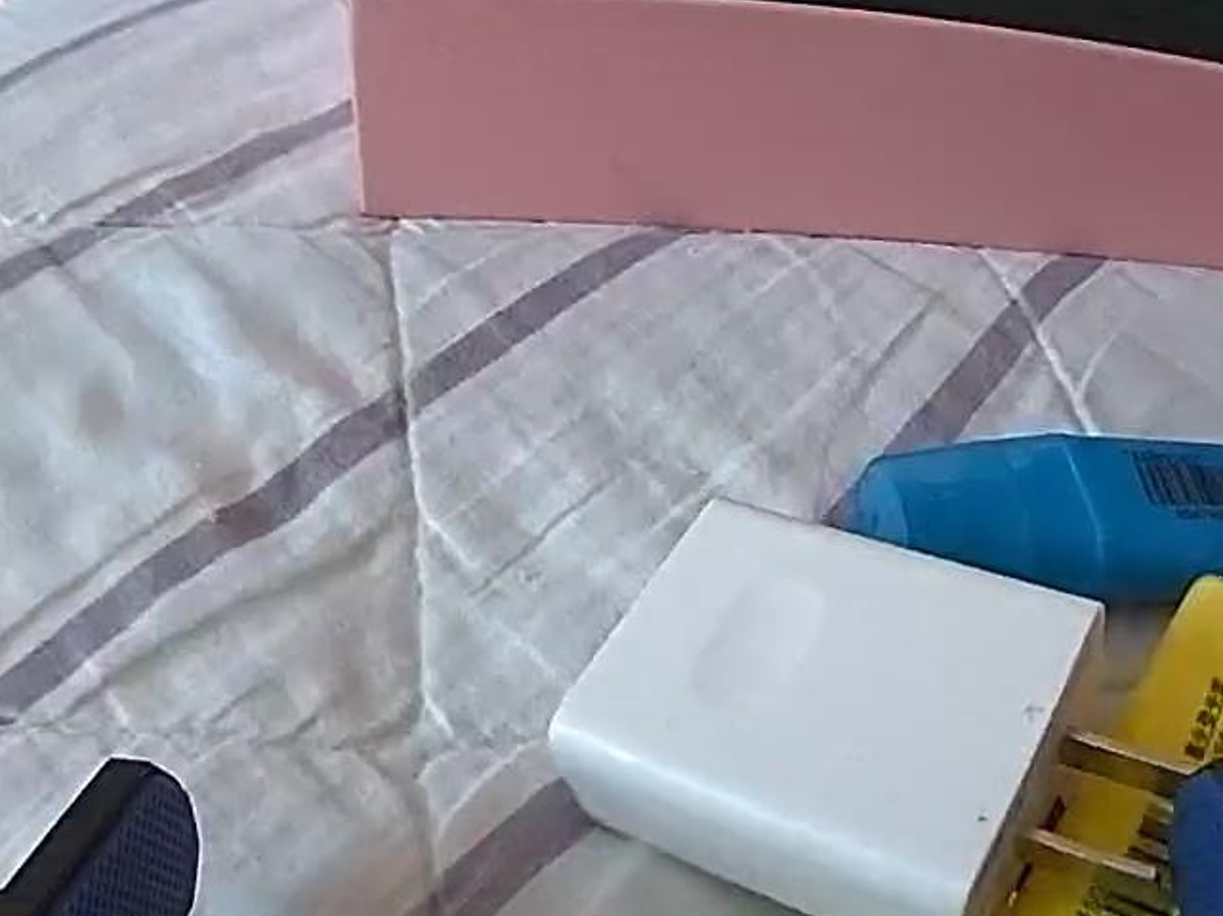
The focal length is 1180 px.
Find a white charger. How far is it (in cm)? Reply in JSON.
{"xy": [832, 720], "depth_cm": 11.3}
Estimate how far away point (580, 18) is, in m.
0.177
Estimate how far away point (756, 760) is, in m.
0.112
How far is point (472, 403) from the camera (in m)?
0.172
